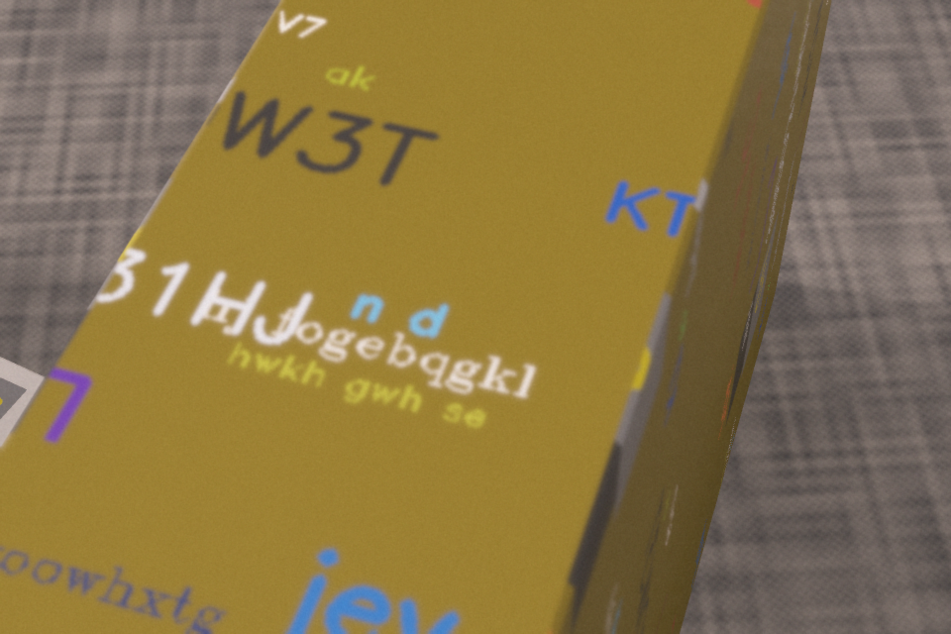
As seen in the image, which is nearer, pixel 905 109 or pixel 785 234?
pixel 785 234

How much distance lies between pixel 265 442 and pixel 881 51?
0.375 metres

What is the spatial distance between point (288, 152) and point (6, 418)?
0.675 feet

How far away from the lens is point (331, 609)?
16.0 centimetres

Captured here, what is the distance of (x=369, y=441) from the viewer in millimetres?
172

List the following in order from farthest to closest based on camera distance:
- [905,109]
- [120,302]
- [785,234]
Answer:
1. [905,109]
2. [785,234]
3. [120,302]

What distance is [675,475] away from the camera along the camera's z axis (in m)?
0.254

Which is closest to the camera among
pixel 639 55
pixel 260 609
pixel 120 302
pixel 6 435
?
pixel 260 609

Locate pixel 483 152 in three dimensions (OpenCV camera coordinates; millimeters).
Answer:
(1, -19, 200)

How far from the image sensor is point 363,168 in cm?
19.8

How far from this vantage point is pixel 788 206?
1.315ft

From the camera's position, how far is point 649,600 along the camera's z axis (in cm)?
26.3

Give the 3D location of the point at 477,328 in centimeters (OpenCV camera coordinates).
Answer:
(0.0, 0.1, 18.2)

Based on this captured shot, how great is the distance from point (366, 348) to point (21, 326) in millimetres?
278

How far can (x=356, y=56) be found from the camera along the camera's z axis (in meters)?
0.211

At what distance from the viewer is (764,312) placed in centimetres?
41.0

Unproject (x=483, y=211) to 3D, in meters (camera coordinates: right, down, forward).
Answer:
(0.001, -0.012, 0.193)

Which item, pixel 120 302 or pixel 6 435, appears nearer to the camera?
pixel 120 302

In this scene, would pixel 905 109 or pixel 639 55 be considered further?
pixel 905 109

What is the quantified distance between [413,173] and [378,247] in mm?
12

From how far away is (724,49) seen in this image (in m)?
0.212

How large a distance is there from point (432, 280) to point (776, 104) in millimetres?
109

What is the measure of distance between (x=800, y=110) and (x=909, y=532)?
10.6cm
